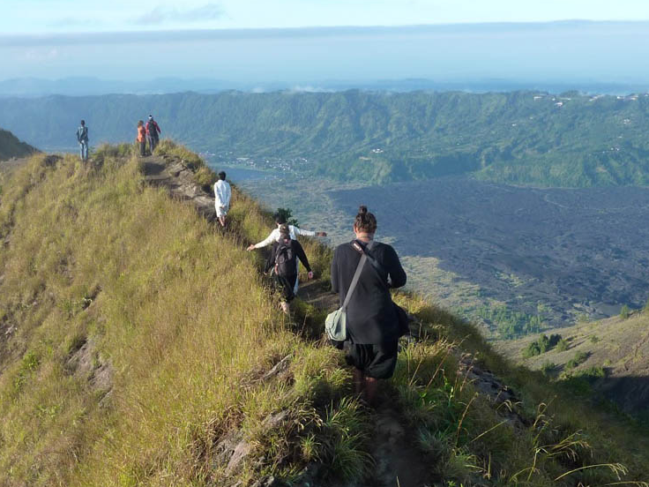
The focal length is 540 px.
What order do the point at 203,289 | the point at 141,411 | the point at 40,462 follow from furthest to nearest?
the point at 203,289 → the point at 40,462 → the point at 141,411

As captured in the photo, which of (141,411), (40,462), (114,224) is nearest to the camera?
(141,411)

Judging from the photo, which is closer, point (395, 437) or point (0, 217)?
point (395, 437)

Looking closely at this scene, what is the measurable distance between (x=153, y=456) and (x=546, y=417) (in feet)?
21.1

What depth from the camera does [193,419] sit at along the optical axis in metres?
5.13

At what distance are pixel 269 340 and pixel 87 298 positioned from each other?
7.67 m

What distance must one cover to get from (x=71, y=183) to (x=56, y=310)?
7.05 m

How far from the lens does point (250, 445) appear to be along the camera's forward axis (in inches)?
181

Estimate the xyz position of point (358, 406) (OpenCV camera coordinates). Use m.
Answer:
(0.33, 1.65, 5.40)

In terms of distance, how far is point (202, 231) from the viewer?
11721 mm

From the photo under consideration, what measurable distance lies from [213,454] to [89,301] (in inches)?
342

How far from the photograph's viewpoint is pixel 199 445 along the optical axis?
491 cm

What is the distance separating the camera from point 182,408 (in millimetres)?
5359

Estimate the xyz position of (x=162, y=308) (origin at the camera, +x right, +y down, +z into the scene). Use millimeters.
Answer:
(-2853, 1146, 9199)

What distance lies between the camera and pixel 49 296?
522 inches

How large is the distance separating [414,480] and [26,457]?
6.67 meters

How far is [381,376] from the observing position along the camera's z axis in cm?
545

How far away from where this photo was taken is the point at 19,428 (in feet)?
30.1

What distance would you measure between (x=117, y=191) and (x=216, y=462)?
44.3ft

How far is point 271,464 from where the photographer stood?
4.43 m

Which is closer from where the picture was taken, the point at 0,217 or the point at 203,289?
the point at 203,289

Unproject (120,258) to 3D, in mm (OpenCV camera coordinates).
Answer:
(-5015, 388, 12804)

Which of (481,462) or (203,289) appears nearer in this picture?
(481,462)
